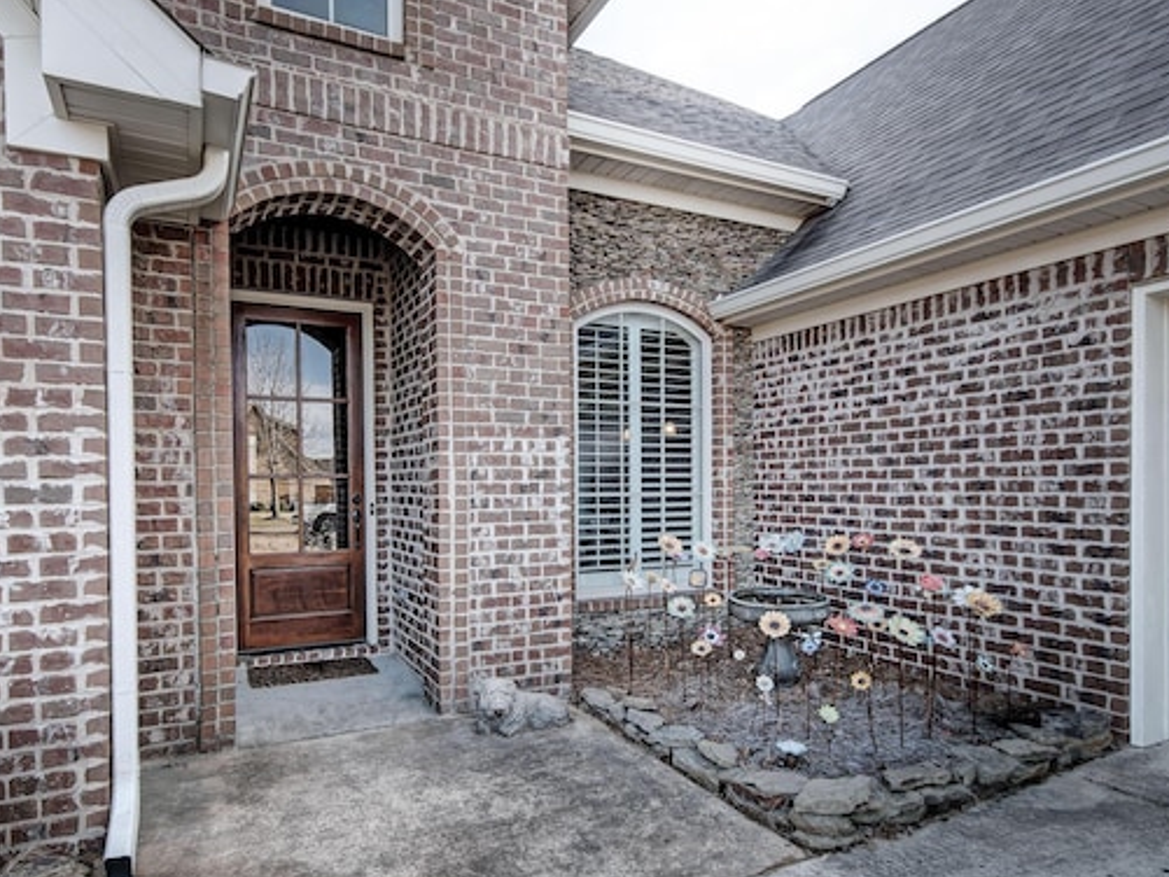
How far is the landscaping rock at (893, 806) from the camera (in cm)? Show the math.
Edge pixels: (852, 815), (926, 811)
Physical span ≈ 29.1 cm
Apparent span = √((926 − 852)² + (815 − 811)²) = 74 px
Focal length ≈ 700 px
Depth = focal length × physical span ÷ apparent span = 700 × 29.1 ÷ 74 = 275.3 cm
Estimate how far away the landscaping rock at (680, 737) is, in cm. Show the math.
Edge pixels: (650, 740), (702, 733)
Physical span ≈ 25.6 cm
Apparent span = √((702 − 650)² + (740 − 733)²) = 52 px
Depth = focal length × physical span ÷ apparent span = 700 × 25.6 ÷ 52 = 344.6 cm
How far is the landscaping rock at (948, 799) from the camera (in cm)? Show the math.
Edge pixels: (924, 802), (974, 793)
Physical span ≈ 20.8 cm
Apparent span = √((974 − 924)² + (802 − 793)²) = 51 px
Depth = focal length × physical span ÷ apparent span = 700 × 20.8 ÷ 51 = 285.5 cm
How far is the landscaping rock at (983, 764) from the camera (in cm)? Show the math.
Edge pixels: (952, 753), (1019, 773)
Physical span ≈ 30.8 cm
Apparent span = √((1019 − 952)² + (773 − 753)²) = 70 px
Depth = focal length × physical span ÷ apparent span = 700 × 30.8 ÷ 70 = 308.0 cm
